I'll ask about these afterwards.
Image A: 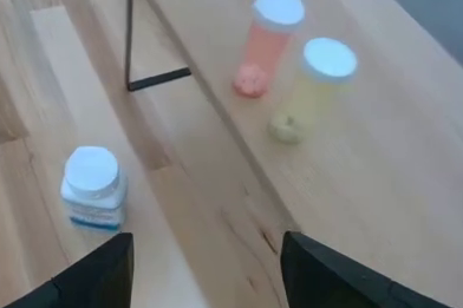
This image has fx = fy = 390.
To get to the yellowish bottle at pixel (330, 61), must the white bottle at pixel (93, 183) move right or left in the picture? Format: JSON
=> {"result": "right"}
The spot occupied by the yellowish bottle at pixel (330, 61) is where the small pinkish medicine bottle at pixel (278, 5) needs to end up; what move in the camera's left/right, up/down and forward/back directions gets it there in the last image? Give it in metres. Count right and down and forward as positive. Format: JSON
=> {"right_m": 0.022, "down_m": 0.036, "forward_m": -0.015}
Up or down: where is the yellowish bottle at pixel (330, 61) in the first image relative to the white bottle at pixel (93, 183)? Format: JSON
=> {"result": "up"}
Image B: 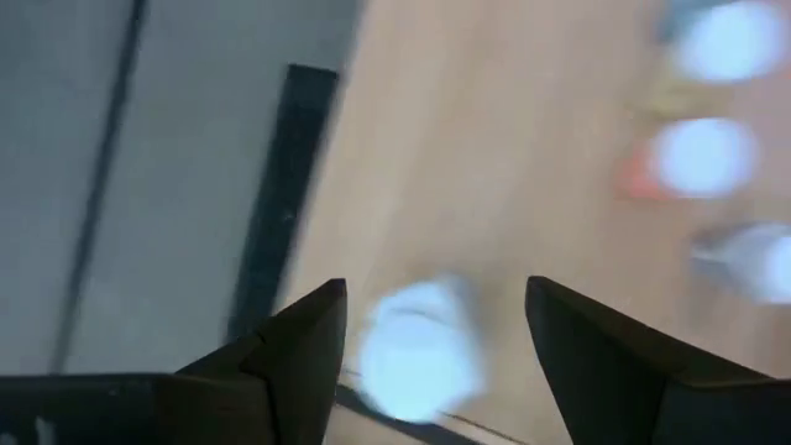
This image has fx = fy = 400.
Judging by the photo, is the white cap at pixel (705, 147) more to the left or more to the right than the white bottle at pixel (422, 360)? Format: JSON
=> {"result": "right"}
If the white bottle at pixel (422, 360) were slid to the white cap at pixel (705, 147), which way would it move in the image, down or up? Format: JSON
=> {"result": "up"}
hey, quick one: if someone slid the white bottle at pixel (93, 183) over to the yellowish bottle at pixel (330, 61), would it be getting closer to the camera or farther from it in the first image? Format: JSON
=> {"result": "closer"}
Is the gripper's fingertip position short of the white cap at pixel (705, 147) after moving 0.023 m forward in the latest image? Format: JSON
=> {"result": true}
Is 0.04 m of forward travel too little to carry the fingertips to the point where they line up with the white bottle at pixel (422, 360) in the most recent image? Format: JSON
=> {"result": false}
